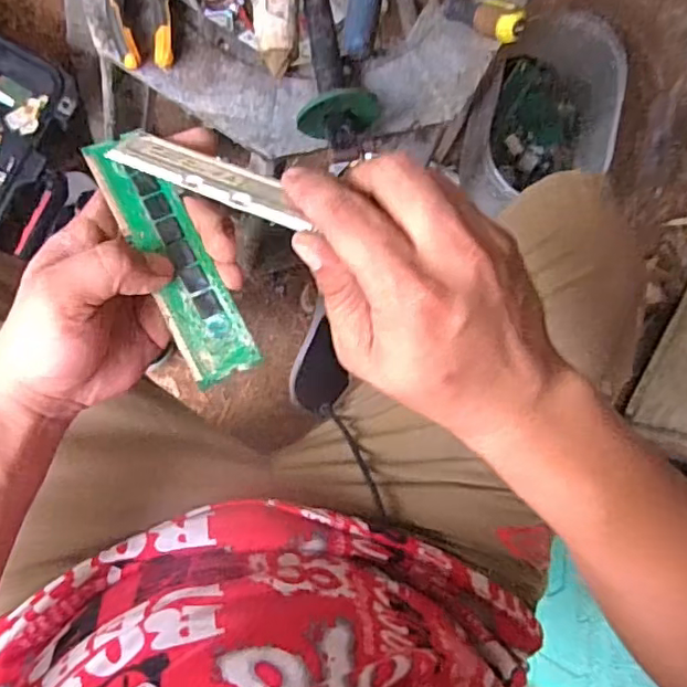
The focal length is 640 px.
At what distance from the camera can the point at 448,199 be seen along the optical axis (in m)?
0.245

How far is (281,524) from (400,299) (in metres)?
0.197

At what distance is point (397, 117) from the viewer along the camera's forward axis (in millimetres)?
542

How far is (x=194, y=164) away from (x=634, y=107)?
2.612 ft

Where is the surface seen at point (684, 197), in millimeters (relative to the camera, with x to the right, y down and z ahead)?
(493, -214, 979)

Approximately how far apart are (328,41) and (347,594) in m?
0.424

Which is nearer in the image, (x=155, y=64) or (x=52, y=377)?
(x=52, y=377)

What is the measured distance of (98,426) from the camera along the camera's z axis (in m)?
0.389

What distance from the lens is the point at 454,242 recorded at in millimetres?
237

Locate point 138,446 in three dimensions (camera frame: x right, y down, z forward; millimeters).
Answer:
(-134, 67, 403)

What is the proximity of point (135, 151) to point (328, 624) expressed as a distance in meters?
0.245

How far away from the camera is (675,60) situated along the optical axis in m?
0.971

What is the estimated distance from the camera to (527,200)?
1.626 ft

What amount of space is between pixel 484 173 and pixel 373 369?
61.7 centimetres

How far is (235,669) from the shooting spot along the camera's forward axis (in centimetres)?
27.5

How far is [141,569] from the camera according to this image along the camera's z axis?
358mm

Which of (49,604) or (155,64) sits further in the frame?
(155,64)

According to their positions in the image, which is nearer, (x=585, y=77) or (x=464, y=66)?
(x=464, y=66)

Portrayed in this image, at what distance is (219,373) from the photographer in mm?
279

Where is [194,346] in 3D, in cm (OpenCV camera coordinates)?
(-6.7, 0.1, 28.0)

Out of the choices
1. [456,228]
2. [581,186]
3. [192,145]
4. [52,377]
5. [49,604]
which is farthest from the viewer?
[581,186]

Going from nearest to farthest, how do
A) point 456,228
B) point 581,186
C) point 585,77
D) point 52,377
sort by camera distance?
point 456,228
point 52,377
point 581,186
point 585,77

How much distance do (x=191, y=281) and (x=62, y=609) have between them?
226mm
